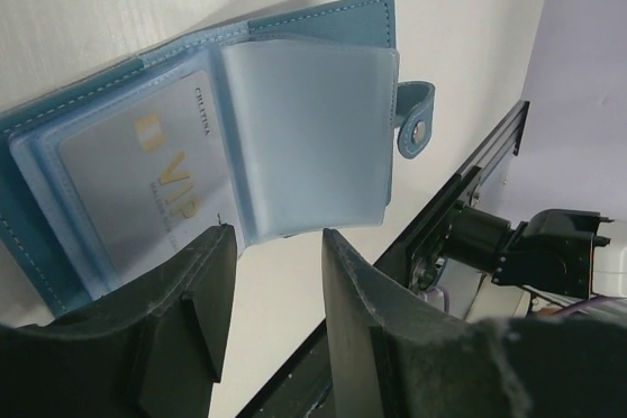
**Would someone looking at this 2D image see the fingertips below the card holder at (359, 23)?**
Yes.

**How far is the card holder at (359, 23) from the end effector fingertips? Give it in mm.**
From the fingertips, the distance to the card holder at (359, 23) comes to 84 mm.

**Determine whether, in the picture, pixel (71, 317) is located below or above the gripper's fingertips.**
Pixel (71, 317) appears below the gripper's fingertips in the picture.

